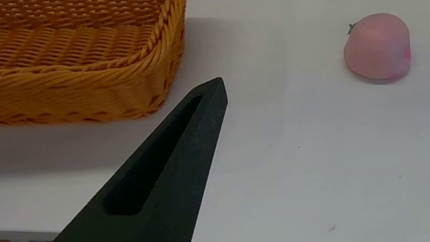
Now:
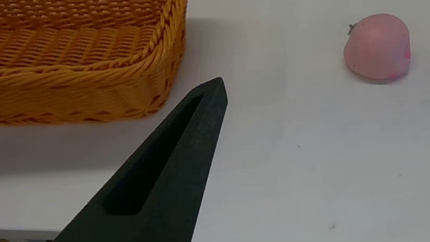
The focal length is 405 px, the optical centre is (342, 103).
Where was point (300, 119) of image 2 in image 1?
[299, 119]
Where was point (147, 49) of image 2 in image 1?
[146, 49]
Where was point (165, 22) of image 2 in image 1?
[164, 21]
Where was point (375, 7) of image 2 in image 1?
[375, 7]
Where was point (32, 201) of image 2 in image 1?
[31, 202]
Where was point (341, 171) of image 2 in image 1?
[341, 172]
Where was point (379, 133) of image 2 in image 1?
[379, 133]
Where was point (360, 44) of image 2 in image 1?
[360, 44]
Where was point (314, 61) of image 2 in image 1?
[313, 61]
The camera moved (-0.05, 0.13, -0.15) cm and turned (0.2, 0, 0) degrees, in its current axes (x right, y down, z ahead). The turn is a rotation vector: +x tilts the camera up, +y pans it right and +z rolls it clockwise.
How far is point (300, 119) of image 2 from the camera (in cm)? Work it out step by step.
Same point in image 1: (299, 119)
Lens distortion: small
Without the rotation = (299, 119) rotated by (-0.2, 0, 0) degrees = (299, 120)
Shift in x = 299 - 300 = -1 px, too small to triangulate
Depth ≈ 33.5 cm
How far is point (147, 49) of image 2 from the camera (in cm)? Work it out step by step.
Same point in image 1: (146, 49)
Lens distortion: small
Without the rotation = (146, 49) rotated by (-0.2, 0, 0) degrees = (146, 50)
Shift in x = 146 - 147 = -1 px, too small to triangulate
Depth ≈ 29.9 cm
